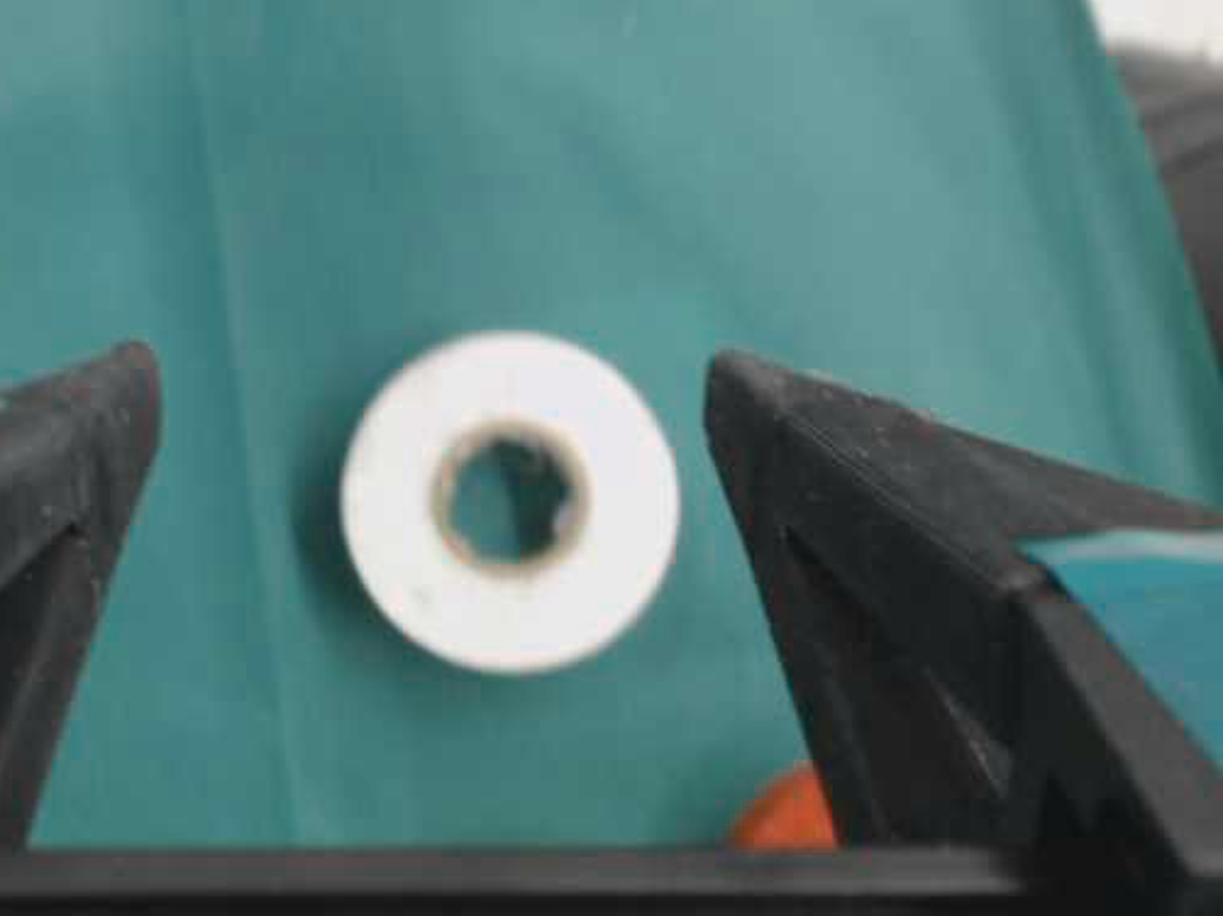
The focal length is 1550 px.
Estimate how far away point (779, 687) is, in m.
0.372
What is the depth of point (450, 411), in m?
0.360
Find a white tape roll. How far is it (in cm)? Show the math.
Pixel: (543, 611)
Edges: (389, 381), (629, 621)
Span in pixels = sqrt((629 - 389)^2 + (621 - 381)^2) = 339 px
Physical span: about 7.7 cm
Distance = focal length * physical span / span in pixels = 1550 * 7.7 / 339 = 35.2 cm
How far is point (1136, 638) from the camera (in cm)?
9.0
